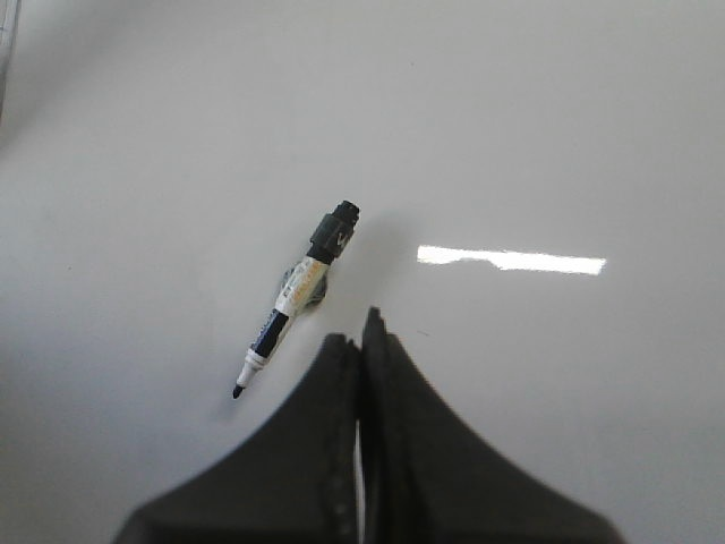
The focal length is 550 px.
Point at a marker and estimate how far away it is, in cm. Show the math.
Position in the image: (333, 232)
Edges: (234, 397), (351, 203)
Size in pixels = sqrt((351 - 234)^2 + (397 - 203)^2) = 227 px
Real size ≈ 13.9 cm
Depth = focal length * real size / size in pixels = 550 * 13.9 / 227 = 33.7 cm
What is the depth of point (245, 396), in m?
0.360
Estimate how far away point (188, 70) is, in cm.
38.4
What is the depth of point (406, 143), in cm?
37.6
